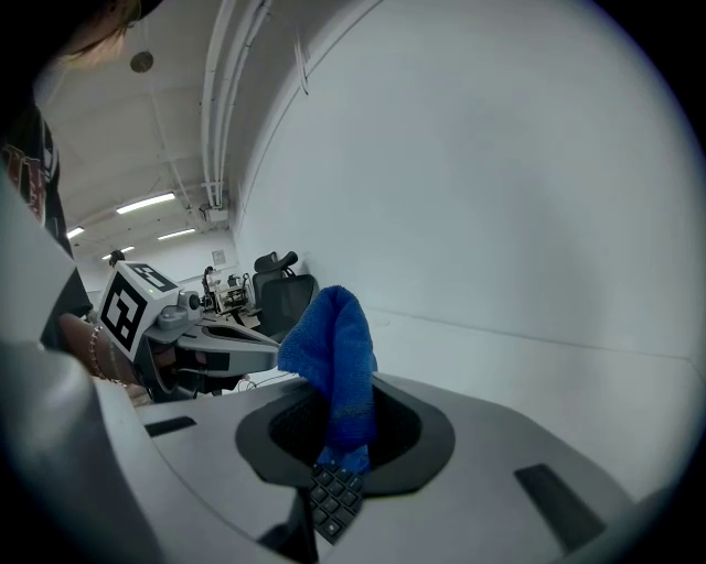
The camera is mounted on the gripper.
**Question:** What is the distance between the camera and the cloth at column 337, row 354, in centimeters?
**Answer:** 9.5 cm

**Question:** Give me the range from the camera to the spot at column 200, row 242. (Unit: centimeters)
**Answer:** 420.5 cm

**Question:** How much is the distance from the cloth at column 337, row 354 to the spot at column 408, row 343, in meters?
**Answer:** 0.383 m

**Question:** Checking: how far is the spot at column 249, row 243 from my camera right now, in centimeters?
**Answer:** 257.4 cm

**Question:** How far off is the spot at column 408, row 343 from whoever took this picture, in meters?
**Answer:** 0.424 m

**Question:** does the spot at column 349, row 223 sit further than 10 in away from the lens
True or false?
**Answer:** True

